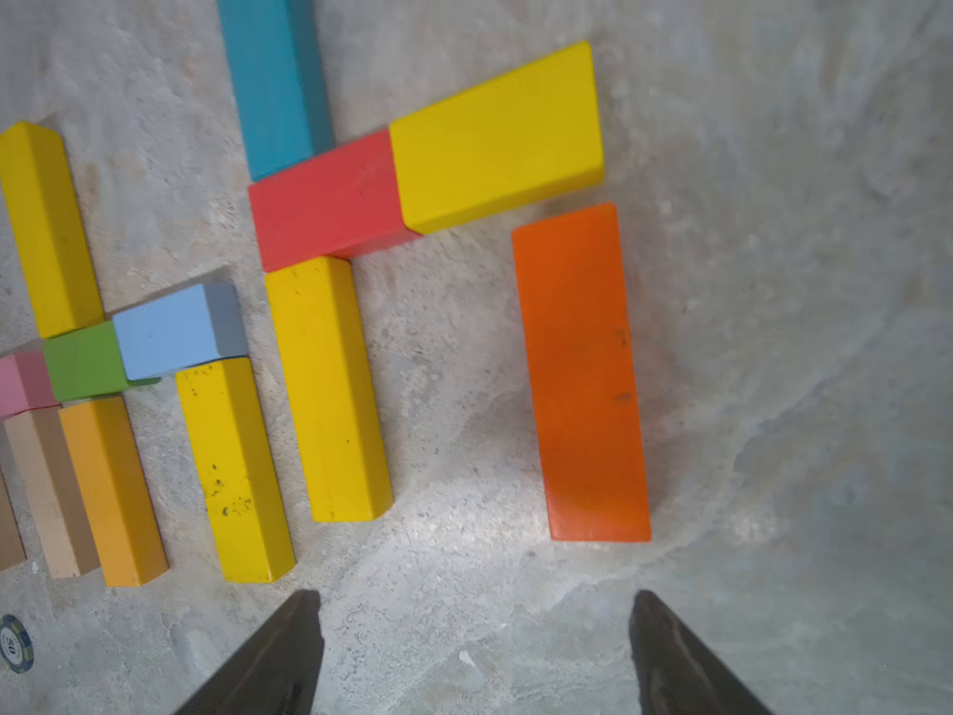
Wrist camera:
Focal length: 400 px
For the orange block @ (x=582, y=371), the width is 2.9 cm.
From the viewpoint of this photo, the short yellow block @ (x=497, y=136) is 11.6 cm away.
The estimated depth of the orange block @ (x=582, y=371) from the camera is 11.3 cm.
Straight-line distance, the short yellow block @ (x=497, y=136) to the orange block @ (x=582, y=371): 6.8 cm.
